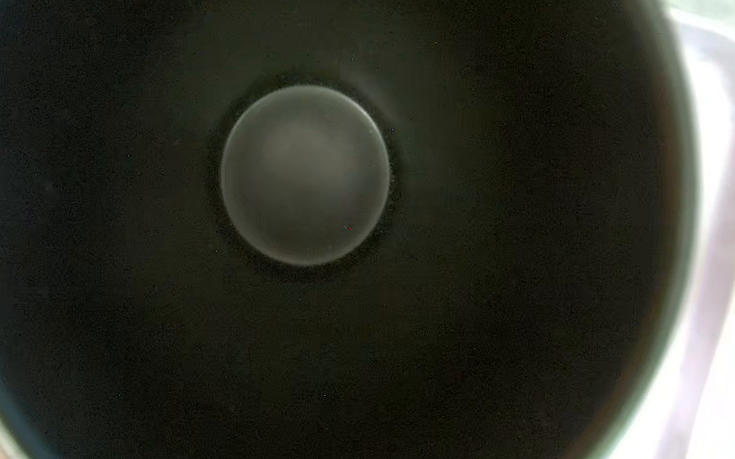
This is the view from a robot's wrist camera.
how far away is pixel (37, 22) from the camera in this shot 2.0 inches
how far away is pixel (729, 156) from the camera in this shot 6.8 inches
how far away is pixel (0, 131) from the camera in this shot 1.9 inches
